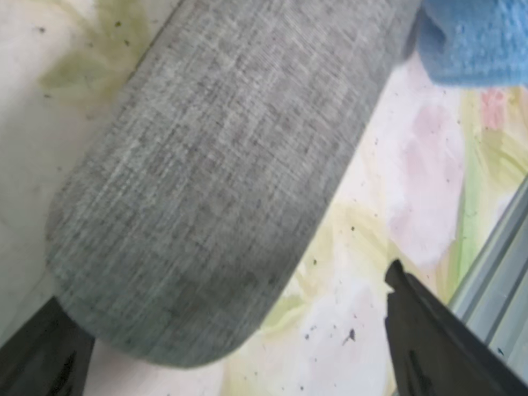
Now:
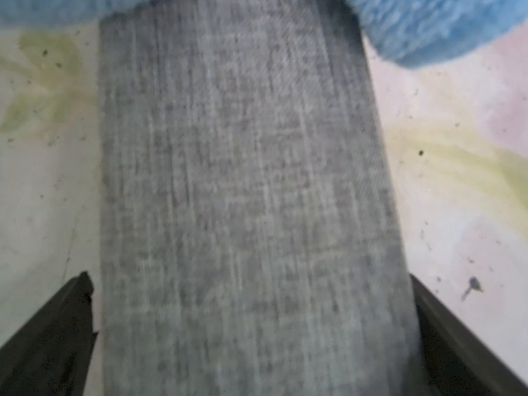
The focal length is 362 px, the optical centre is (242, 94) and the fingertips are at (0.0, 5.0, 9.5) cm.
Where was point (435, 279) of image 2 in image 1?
[333, 326]
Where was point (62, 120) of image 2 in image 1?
[109, 98]
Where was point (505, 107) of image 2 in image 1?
[400, 212]
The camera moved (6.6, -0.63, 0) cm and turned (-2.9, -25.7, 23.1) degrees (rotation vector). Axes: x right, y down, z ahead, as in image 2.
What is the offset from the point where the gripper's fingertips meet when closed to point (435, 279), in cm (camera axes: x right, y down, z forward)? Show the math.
In image 1: (333, 326)
Lens distortion: small
Corrected for the turn = (333, 326) rotated by (2.9, 25.7, -23.1) degrees = (652, 265)
Parallax in x = 652 − 435 = 217 px
Pixels from centre = 652 − 242 = 410 px
Depth = (focal length × move right − pixels from centre × move ahead) ÷ parallax = (362 × 6.6 − 410 × 0) ÷ 217 = (2389.2 − 0) ÷ 217 = 2389.2 ÷ 217 = 11.0 cm
Right of the camera ≈ 5.9 cm
Down from the camera ≈ 5.3 cm
Offset = (right, down, depth) − fingertips = (5.9, 5.3, 11.0) − (0.0, 5.0, 9.5) = (5.9, 0.3, 1.5) cm
Would closing now pinch that exact spot? no
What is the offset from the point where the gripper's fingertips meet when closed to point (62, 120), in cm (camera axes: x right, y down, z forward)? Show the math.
In image 1: (109, 98)
Lens distortion: small
Corrected for the turn = (109, 98) rotated by (2.9, 25.7, -23.1) degrees = (281, 97)
Parallax in x = 281 − 62 = 219 px
Pixels from centre = 281 − 242 = 39 px
Depth = (focal length × move right − pixels from centre × move ahead) ÷ parallax = (362 × 6.6 − 39 × 0) ÷ 219 = (2389.2 − 0) ÷ 219 = 2389.2 ÷ 219 = 10.9 cm
Right of the camera = (x − centre x) × depth ÷ focal length = (62 − 242) × 10.9 ÷ 362 = -5.4 cm
Down from the camera = (y − centre y) × depth ÷ focal length = (120 − 94) × 10.9 ÷ 362 = 0.8 cm
Offset = (right, down, depth) − fingertips = (-5.4, 0.8, 10.9) − (0.0, 5.0, 9.5) = (-5.4, -4.2, 1.4) cm
Would closing now pinch that exact spot? no
